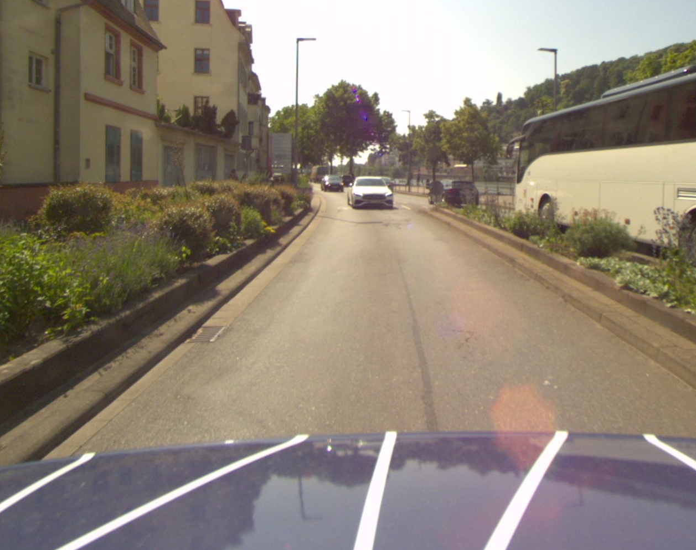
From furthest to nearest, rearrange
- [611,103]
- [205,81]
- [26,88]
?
1. [205,81]
2. [26,88]
3. [611,103]

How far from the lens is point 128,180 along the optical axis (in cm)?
2005

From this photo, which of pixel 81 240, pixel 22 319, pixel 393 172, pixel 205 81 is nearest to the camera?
pixel 22 319

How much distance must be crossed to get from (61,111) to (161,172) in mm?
7790

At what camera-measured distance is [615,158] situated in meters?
9.93

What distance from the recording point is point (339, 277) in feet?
27.7

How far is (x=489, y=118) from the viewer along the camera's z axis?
3835cm

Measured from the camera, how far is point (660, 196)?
28.1 ft

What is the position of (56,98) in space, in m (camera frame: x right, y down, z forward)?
(-8.90, -5.49, 15.66)

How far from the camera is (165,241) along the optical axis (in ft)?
20.3

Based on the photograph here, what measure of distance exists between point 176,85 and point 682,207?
34.8 metres

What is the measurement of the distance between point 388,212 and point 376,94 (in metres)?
55.0

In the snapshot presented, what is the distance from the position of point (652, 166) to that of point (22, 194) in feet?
48.9

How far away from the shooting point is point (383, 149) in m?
70.2

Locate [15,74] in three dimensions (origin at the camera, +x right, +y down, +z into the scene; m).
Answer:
(-9.00, -5.50, 13.84)

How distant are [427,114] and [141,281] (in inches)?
1983

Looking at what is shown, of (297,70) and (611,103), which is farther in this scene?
(297,70)

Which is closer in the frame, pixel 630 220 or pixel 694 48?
pixel 630 220

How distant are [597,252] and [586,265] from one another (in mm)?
396

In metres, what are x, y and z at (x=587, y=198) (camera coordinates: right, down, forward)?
(5.66, -1.77, 11.22)

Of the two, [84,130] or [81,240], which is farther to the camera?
[84,130]

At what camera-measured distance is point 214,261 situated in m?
7.89

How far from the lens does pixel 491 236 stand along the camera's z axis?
1080cm
